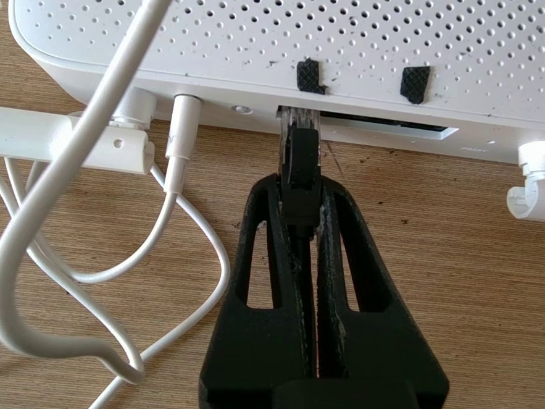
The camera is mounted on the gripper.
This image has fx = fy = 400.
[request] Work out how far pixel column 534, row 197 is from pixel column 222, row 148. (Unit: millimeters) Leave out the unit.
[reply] 118
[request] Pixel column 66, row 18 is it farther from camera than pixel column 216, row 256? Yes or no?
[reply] No.
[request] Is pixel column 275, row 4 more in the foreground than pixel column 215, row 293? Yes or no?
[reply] Yes.
